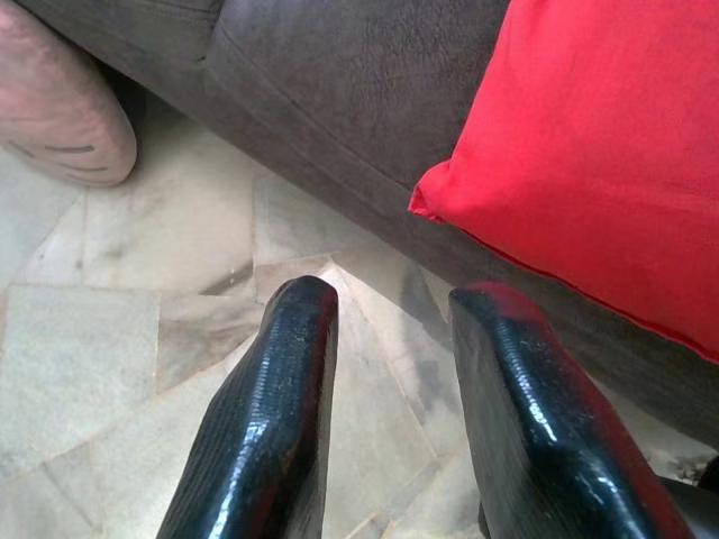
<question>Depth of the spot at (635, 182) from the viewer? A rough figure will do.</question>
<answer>roughly 19 centimeters</answer>
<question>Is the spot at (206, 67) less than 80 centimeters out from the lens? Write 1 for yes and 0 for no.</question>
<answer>1</answer>
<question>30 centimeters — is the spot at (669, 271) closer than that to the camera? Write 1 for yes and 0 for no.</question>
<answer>1</answer>
